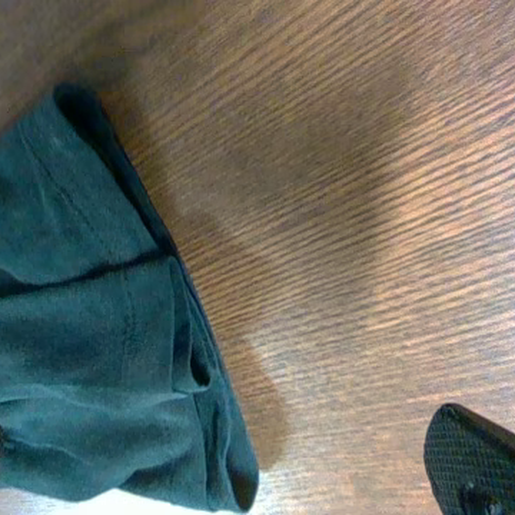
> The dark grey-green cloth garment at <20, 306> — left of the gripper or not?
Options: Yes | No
Yes
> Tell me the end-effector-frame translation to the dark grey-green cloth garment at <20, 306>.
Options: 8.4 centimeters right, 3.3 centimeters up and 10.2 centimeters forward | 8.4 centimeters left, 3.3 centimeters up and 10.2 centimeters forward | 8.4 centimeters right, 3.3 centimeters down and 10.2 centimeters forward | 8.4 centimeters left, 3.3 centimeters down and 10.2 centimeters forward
8.4 centimeters left, 3.3 centimeters down and 10.2 centimeters forward
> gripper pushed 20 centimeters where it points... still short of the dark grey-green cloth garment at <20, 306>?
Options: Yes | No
No
